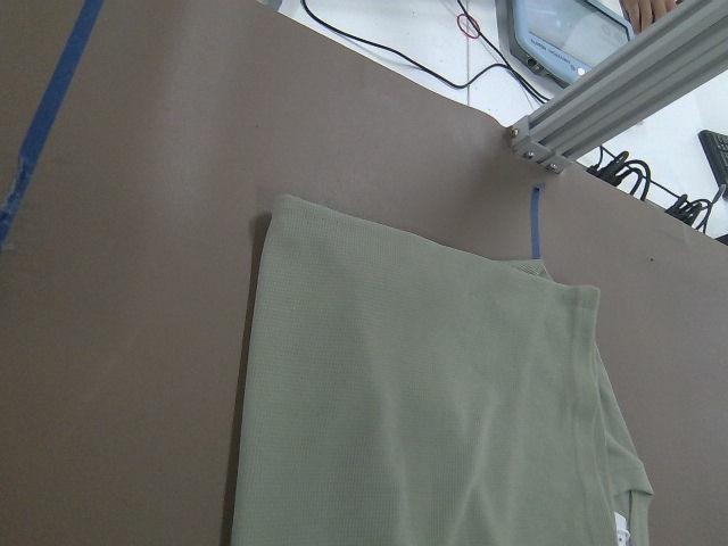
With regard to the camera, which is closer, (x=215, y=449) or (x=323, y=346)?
(x=215, y=449)

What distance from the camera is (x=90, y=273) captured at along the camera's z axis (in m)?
0.290

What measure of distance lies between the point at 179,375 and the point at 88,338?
0.168 feet

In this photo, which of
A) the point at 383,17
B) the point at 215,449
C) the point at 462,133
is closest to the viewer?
the point at 215,449

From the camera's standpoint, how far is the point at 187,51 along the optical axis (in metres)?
0.368

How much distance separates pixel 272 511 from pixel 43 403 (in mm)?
132

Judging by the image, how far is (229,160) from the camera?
357 millimetres

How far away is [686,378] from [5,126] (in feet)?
2.031

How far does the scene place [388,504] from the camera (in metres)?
0.326

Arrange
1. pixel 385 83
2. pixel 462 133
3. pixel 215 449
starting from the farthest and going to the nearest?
pixel 462 133 → pixel 385 83 → pixel 215 449

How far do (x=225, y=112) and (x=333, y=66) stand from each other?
0.374 ft

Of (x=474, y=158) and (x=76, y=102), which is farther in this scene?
(x=474, y=158)

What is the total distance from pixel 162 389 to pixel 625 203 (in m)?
0.532

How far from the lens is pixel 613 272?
544 millimetres

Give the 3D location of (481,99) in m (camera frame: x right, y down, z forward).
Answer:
(0.158, -0.236, 0.709)

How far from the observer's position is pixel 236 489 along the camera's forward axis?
293 millimetres

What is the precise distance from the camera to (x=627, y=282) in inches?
21.71

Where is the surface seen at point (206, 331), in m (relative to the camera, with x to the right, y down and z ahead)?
(-0.093, 0.033, 0.313)

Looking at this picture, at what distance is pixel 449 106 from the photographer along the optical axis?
1.619ft

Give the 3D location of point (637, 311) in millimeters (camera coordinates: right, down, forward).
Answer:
(282, 37, 544)

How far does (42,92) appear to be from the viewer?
0.308m

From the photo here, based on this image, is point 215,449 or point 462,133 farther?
point 462,133

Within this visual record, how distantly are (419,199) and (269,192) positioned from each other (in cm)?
13.2
